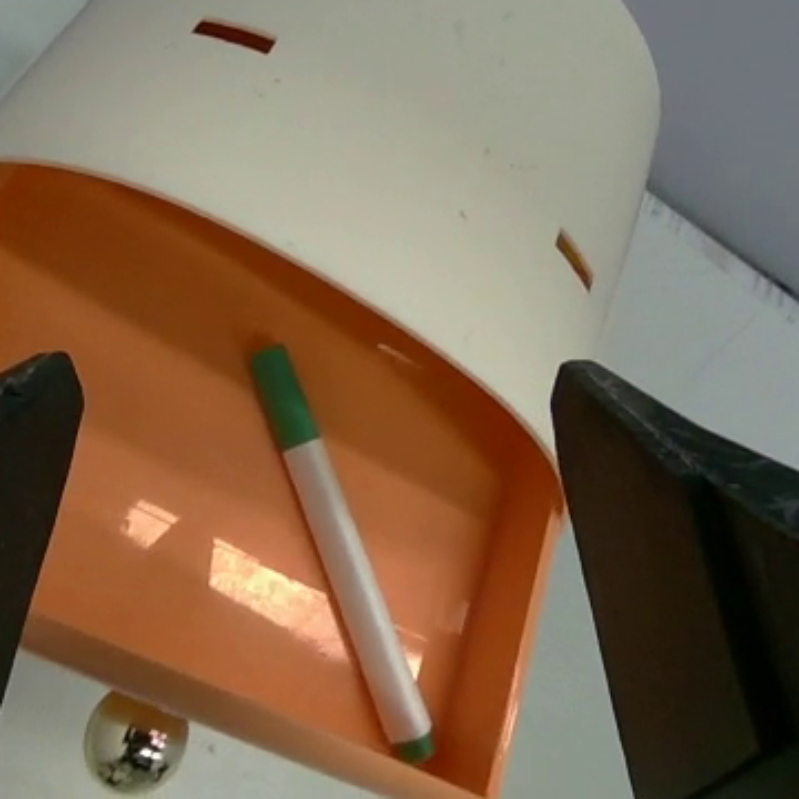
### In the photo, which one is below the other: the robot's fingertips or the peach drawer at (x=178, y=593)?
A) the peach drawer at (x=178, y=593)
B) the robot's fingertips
A)

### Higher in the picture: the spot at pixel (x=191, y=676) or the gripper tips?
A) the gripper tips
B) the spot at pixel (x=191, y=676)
A)

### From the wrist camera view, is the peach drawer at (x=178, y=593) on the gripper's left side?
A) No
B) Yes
B)

